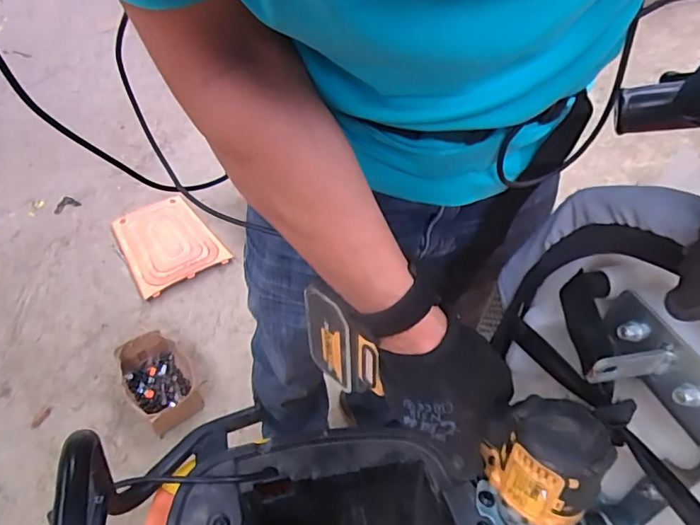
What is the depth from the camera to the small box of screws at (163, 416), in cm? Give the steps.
Opposite edges: (130, 340), (186, 420)
Physical size across the line of sight ≈ 23.7 cm
Size in the image = √((186 - 130)² + (420 - 340)²) = 98 px
Focal length ≈ 490 px
Distance from the camera = focal length × physical size / size in the image = 490 × 23.7 / 98 = 118.5 cm
